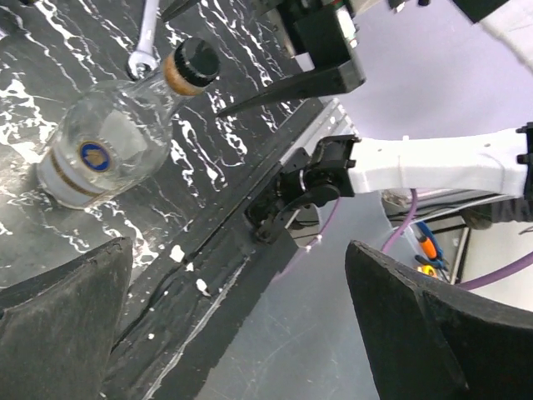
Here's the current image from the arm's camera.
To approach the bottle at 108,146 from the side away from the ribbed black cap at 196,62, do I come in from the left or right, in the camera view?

left

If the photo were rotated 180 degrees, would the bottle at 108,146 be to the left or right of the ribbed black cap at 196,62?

right

